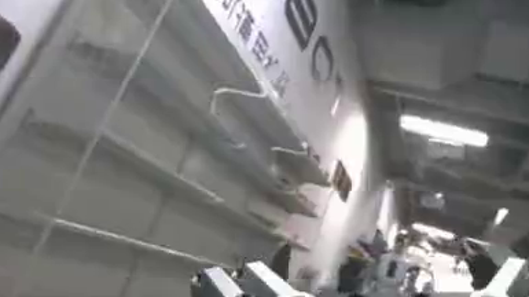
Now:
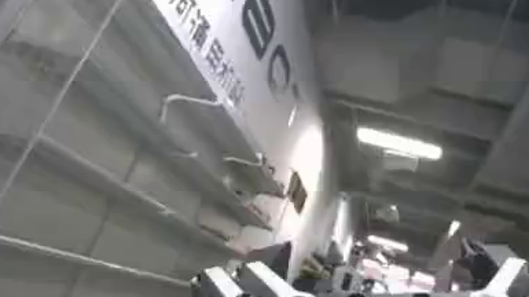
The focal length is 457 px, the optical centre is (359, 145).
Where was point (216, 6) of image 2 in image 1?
[260, 0]
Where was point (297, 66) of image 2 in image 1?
[340, 56]
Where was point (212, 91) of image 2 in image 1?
[258, 83]
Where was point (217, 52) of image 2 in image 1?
[262, 45]
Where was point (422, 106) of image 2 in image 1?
[467, 92]
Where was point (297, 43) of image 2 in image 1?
[339, 33]
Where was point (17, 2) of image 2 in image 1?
[78, 5]
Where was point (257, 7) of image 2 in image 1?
out of view
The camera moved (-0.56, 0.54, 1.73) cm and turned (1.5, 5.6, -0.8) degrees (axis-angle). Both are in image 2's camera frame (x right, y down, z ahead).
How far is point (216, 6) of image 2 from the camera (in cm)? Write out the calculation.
Match in image 1: (260, 0)
Lens distortion: small
With the camera's turn undone = (260, 0) rotated by (-1.5, -5.6, 0.8) degrees = (215, 8)
Parallax in y = 8 - 6 = 2 px, too small to triangulate
Estimated depth: about 314.5 cm
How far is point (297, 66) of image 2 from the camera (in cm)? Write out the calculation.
Match in image 1: (340, 56)
Lens distortion: small
With the camera's turn undone = (340, 56) rotated by (-1.5, -5.6, 0.8) degrees = (296, 67)
Parallax in x = 296 - 297 = -1 px, too small to triangulate
Estimated depth: about 543.7 cm
